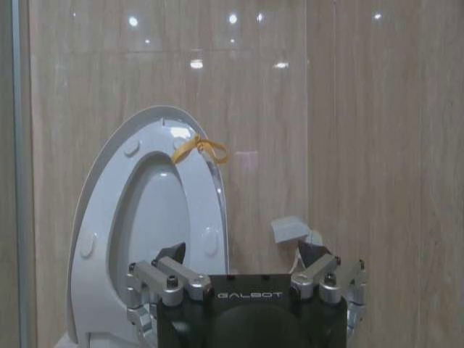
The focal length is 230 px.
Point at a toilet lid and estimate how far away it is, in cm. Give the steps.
Pixel: (147, 203)
Edge pixels: (73, 225), (225, 219)
Size in pixels = sqrt((225 - 73)**2 + (225 - 219)**2) = 152 px
Physical size ~ 38.7 cm
Distance = focal length * physical size / size in pixels = 230 * 38.7 / 152 = 58.6 cm
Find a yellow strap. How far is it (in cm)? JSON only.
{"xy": [206, 145], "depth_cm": 61.2}
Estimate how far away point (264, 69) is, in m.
0.908
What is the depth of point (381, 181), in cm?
44.4
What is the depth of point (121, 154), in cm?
63.5
